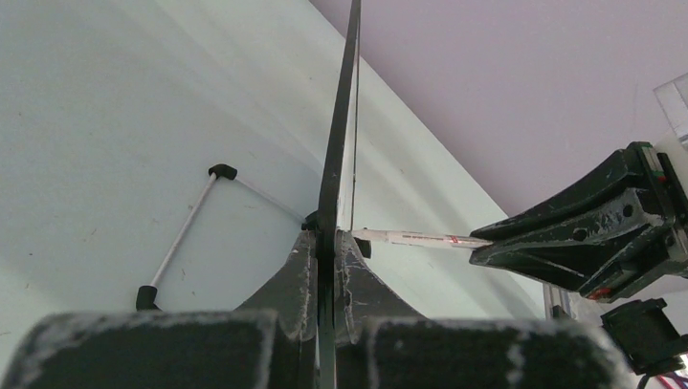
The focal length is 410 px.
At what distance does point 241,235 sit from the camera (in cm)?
34.1

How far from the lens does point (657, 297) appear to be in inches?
21.91

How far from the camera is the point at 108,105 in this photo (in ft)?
1.066

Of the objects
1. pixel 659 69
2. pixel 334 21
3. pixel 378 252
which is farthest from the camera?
pixel 334 21

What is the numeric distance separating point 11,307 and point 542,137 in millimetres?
821

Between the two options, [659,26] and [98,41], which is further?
[659,26]

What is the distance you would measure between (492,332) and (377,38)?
859mm

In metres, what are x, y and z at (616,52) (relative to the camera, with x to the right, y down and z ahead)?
(0.459, -0.240, 0.695)

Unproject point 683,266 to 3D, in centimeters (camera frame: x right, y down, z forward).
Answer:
(21.1, 4.4, 25.9)

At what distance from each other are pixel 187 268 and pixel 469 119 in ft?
2.225

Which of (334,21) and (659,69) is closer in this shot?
(659,69)

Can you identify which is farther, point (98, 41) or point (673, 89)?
point (98, 41)

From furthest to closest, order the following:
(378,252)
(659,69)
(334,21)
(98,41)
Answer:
(334,21) > (659,69) > (378,252) > (98,41)

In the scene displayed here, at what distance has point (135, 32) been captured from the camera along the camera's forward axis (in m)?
0.401

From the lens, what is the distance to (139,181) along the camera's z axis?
0.303m

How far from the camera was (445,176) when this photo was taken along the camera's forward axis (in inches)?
28.64

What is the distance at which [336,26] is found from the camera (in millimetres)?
830

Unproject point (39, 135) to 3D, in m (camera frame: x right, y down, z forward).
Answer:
(-0.206, -0.040, 0.271)

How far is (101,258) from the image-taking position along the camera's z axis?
0.251 m

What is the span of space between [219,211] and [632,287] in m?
0.303

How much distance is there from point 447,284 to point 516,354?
19.89 inches

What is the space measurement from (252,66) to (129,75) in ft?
0.579

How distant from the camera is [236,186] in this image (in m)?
0.369
